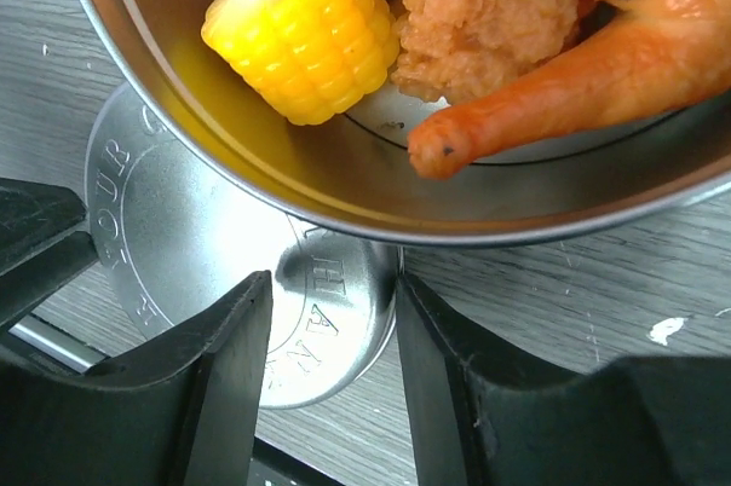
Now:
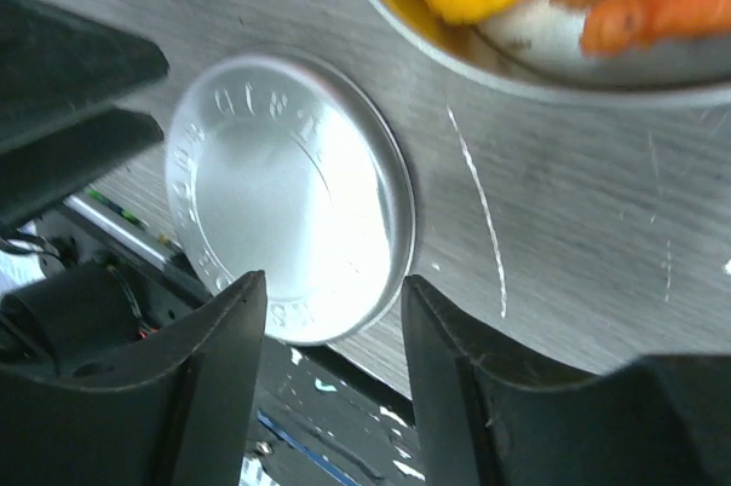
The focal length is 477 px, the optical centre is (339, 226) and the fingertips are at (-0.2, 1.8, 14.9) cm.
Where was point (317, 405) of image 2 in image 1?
out of view
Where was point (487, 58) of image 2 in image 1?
[361, 142]
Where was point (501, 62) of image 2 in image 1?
[377, 144]
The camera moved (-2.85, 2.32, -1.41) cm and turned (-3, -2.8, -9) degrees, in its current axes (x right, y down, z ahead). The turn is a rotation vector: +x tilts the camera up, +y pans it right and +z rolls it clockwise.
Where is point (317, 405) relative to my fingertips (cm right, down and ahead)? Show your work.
Same point in image 1: out of view, so can't triangulate
Estimated depth ≈ 24.8 cm
Right of the camera = (x - centre x) × depth / focal length = (317 - 339) × 24.8 / 477 = -1.1 cm
Down from the camera = (y - centre y) × depth / focal length = (405 - 226) × 24.8 / 477 = 9.3 cm
Offset = (right, down, depth) - fingertips = (-1.1, 9.3, 24.8) - (-0.2, 1.8, 14.9) = (-0.9, 7.5, 9.9) cm
Between the fingers? no
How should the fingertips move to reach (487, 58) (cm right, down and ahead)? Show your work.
Same point in image 1: (361, 142)
Lens distortion: small
Without the rotation = (361, 142) rotated by (3, 2.8, 9) degrees = (400, 122)
Disparity in x = 400 - 487 = -87 px
Pixels from centre = 400 - 339 = 61 px
Depth = (focal length × move right - pixels from centre × move ahead) / disparity = (477 × (-2.85) - 61 × (-1.41)) / (-87) = (-1359.45 - (-86.01)) / (-87) = -1273.44 / (-87) = 14.6 cm
Right of the camera = (x - centre x) × depth / focal length = (487 - 339) × 14.6 / 477 = 4.5 cm
Down from the camera = (y - centre y) × depth / focal length = (58 - 226) × 14.6 / 477 = -5.1 cm
Offset = (right, down, depth) - fingertips = (4.5, -5.1, 14.6) - (-0.2, 1.8, 14.9) = (4.7, -6.9, -0.3) cm
Between the fingers? no
